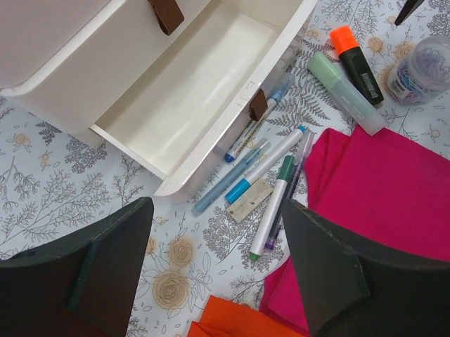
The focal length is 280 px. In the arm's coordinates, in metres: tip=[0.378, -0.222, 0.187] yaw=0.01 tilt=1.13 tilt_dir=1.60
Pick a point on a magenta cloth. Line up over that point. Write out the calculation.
Magenta cloth: pixel (380, 185)
Where the gripper would land: (223, 223)
Gap right in the image ~ 0.170 m
Gap up in the image ~ 0.039 m
Image right, in the arm's axes = (cos(yaw), sin(yaw)) = (cos(0.01), sin(0.01)) = (1.000, 0.010)
Image up, in the arm's axes = (-sin(yaw), cos(yaw)) = (-0.010, 1.000)
Move = gap right * image right + gap up * image up = 0.170 * (1.000, 0.010) + 0.039 * (-0.010, 1.000) = (0.170, 0.041) m
Goal = tip + move = (0.378, -0.222) + (0.170, 0.041) = (0.548, -0.181) m
Length of the move = sqrt(0.170**2 + 0.041**2) = 0.175 m
Already lined up (within 0.02 m)? 0.175 >= 0.02, so no
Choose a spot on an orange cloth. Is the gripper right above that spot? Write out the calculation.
Orange cloth: pixel (226, 319)
Where the gripper would land: (223, 223)
Gap right in the image ~ 0.003 m
Gap up in the image ~ -0.095 m
Image right, in the arm's axes = (cos(yaw), sin(yaw)) = (cos(0.01), sin(0.01)) = (1.000, 0.010)
Image up, in the arm's axes = (-sin(yaw), cos(yaw)) = (-0.010, 1.000)
Move = gap right * image right + gap up * image up = 0.003 * (1.000, 0.010) + (-0.095) * (-0.010, 1.000) = (0.004, -0.095) m
Goal = tip + move = (0.378, -0.222) + (0.004, -0.095) = (0.382, -0.317) m
Length of the move = sqrt(0.004**2 + (-0.095)**2) = 0.095 m
Lined up (within 0.02 m)? 0.095 >= 0.02, so no
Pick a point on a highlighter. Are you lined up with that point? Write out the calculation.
Highlighter: pixel (355, 64)
Where the gripper would land: (223, 223)
Gap right in the image ~ 0.159 m
Gap up in the image ~ 0.187 m
Image right, in the arm's axes = (cos(yaw), sin(yaw)) = (cos(0.01), sin(0.01)) = (1.000, 0.010)
Image up, in the arm's axes = (-sin(yaw), cos(yaw)) = (-0.010, 1.000)
Move = gap right * image right + gap up * image up = 0.159 * (1.000, 0.010) + 0.187 * (-0.010, 1.000) = (0.157, 0.189) m
Goal = tip + move = (0.378, -0.222) + (0.157, 0.189) = (0.535, -0.033) m
Length of the move = sqrt(0.157**2 + 0.189**2) = 0.246 m
Lined up (within 0.02 m)? 0.246 >= 0.02, so no
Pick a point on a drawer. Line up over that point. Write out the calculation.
Drawer: pixel (99, 63)
Where the gripper would land: (223, 223)
Gap right in the image ~ -0.095 m
Gap up in the image ~ 0.115 m
Image right, in the arm's axes = (cos(yaw), sin(yaw)) = (cos(0.01), sin(0.01)) = (1.000, 0.010)
Image up, in the arm's axes = (-sin(yaw), cos(yaw)) = (-0.010, 1.000)
Move = gap right * image right + gap up * image up = -0.095 * (1.000, 0.010) + 0.115 * (-0.010, 1.000) = (-0.096, 0.114) m
Goal = tip + move = (0.378, -0.222) + (-0.096, 0.114) = (0.282, -0.108) m
Length of the move = sqrt((-0.096)**2 + 0.114**2) = 0.149 m
Already lined up (within 0.02 m)? 0.149 >= 0.02, so no
